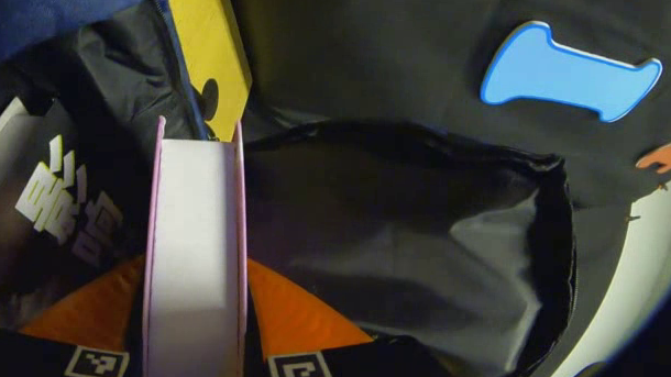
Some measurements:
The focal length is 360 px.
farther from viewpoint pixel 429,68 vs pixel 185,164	pixel 429,68
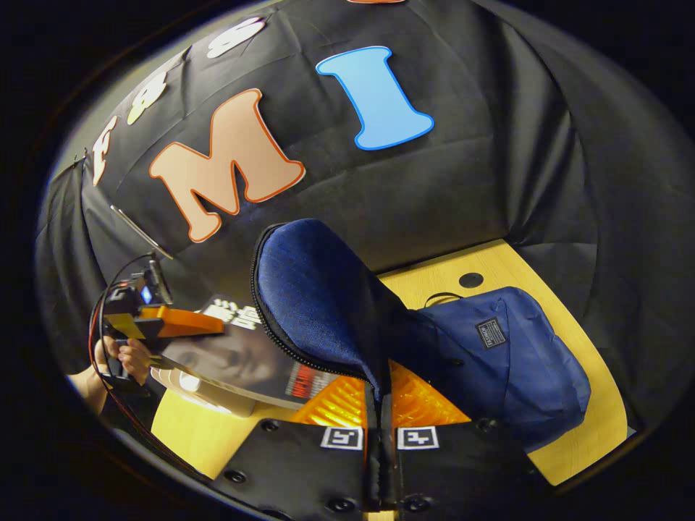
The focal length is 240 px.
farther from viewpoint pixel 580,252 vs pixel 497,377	pixel 580,252
